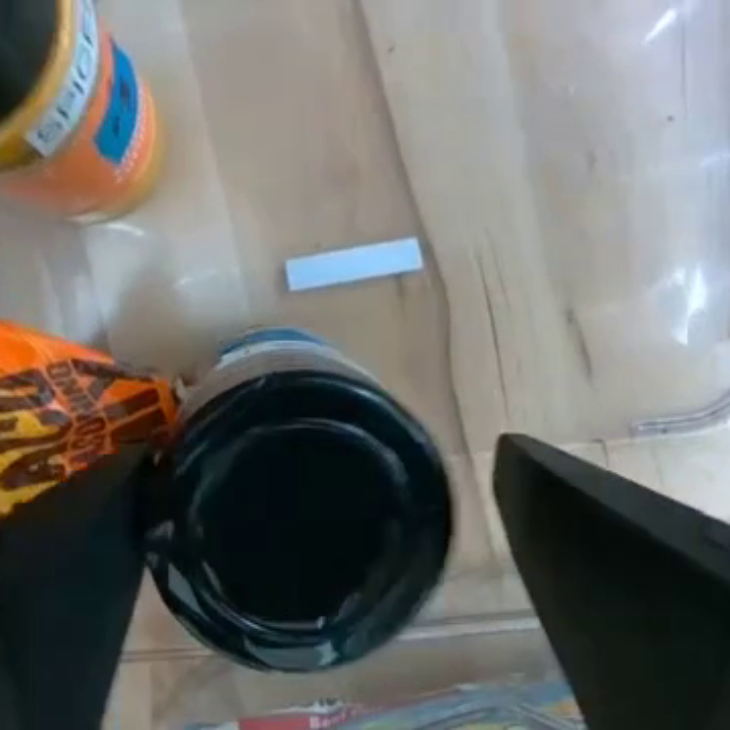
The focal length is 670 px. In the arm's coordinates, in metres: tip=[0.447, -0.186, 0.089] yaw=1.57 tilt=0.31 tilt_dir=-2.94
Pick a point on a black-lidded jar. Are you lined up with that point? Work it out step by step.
Black-lidded jar: at (303, 516)
Where the gripper would land: (343, 472)
Gap right in the image ≈ -0.006 m
Gap up in the image ≈ -0.002 m
Image right, in the arm's axes = (cos(yaw), sin(yaw)) = (cos(1.57), sin(1.57)) = (0.001, 1.000)
Image up, in the arm's axes = (-sin(yaw), cos(yaw)) = (-1.000, 0.001)
Move = gap right · image right + gap up · image up = -0.006 · (0.001, 1.000) + (-0.002) · (-1.000, 0.001) = (0.002, -0.006) m
Goal = tip + move = (0.447, -0.186) + (0.002, -0.006) = (0.449, -0.192) m
Distance to move = √(0.002² + (-0.006)²) = 0.006 m
Lined up (within 0.02 m)? 0.006 < 0.02, so yes
